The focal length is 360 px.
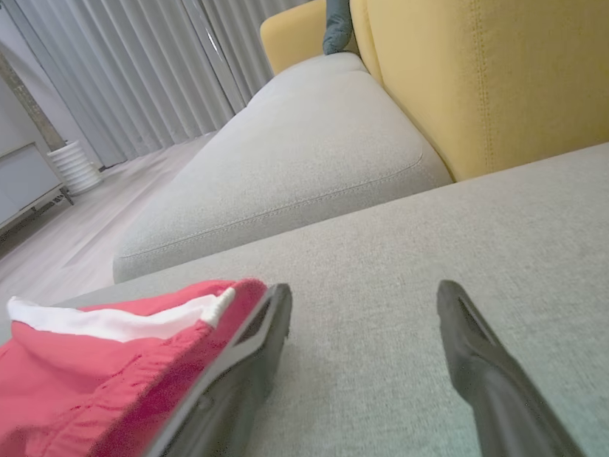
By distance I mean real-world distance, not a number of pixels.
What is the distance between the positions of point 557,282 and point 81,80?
4.282m

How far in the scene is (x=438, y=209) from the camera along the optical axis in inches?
11.40

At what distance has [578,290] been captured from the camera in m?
0.159

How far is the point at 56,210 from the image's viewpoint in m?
3.072

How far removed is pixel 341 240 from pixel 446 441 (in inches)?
7.39

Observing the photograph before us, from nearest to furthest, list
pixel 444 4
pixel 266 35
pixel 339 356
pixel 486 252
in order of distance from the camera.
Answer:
pixel 339 356 → pixel 486 252 → pixel 444 4 → pixel 266 35

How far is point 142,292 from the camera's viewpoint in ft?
1.135

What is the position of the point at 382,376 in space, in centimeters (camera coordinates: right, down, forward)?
(3.6, 6.8, 15.9)

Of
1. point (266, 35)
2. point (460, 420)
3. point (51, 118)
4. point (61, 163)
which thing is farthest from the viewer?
point (51, 118)

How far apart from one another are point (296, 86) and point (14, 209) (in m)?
2.205

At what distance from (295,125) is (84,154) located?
3125mm

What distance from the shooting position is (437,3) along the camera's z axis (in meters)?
0.422

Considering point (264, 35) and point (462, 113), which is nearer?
point (462, 113)

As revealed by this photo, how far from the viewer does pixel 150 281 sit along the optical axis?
0.370m

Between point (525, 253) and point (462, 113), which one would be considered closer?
point (525, 253)

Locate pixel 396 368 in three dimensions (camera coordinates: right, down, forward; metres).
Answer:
(0.042, 0.065, 0.161)

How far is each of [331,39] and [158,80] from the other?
2066mm

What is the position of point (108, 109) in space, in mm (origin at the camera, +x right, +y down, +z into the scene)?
(-1794, -1090, 3755)

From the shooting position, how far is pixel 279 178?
577mm

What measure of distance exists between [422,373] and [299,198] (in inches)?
15.71

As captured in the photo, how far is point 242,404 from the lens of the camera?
7.4 cm

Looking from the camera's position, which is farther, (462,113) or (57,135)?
(57,135)

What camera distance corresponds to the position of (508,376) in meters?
0.066
